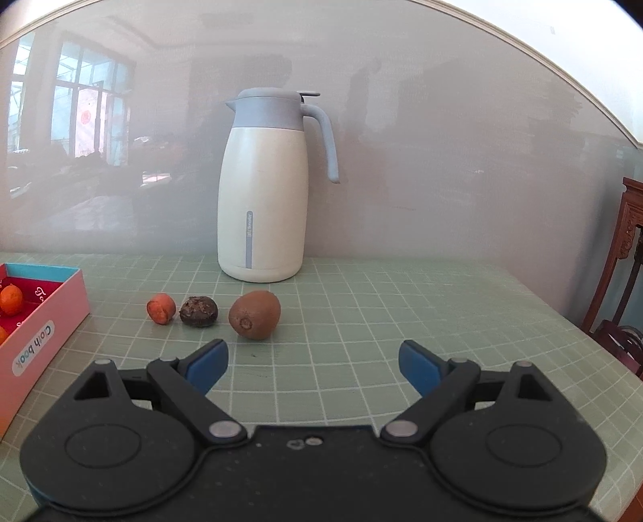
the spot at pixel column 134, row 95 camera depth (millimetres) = 355
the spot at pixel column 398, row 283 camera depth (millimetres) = 428
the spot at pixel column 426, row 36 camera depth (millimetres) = 377
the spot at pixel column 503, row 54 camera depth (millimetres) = 392
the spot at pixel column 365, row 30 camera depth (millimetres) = 367
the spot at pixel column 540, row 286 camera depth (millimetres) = 630
